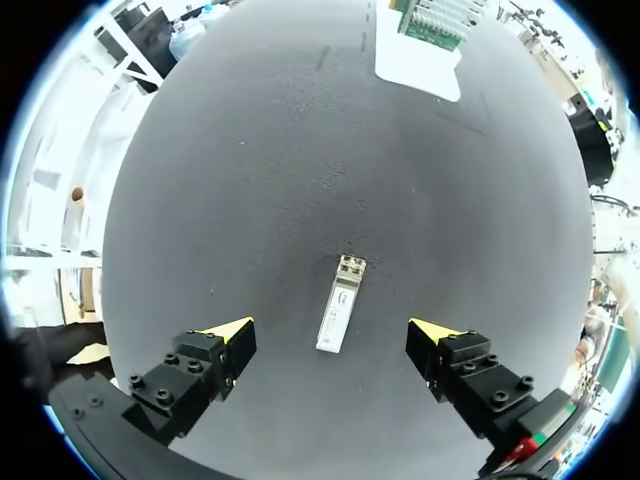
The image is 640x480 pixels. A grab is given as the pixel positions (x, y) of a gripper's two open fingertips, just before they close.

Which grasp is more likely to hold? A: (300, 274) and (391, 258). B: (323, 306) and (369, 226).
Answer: A

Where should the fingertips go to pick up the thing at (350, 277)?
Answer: [[307, 297], [369, 311]]

